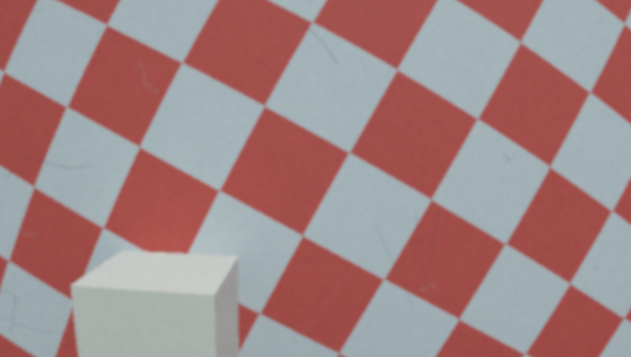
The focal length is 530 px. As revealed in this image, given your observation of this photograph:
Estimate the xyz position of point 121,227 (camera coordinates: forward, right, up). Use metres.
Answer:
(0.111, -0.043, -0.010)

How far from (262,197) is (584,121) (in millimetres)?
74

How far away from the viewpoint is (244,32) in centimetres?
10.7

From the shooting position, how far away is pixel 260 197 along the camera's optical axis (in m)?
0.110

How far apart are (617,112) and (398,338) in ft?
0.242

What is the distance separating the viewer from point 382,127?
109 millimetres

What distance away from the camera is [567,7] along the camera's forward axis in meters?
0.106

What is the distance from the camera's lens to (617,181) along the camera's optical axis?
109mm

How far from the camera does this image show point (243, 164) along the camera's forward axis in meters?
0.110

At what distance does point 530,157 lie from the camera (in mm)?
109

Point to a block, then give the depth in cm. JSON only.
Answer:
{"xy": [159, 338], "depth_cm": 8.6}

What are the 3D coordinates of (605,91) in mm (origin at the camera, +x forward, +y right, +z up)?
(107, 66, 22)

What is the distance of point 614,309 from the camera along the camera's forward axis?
11.2 centimetres
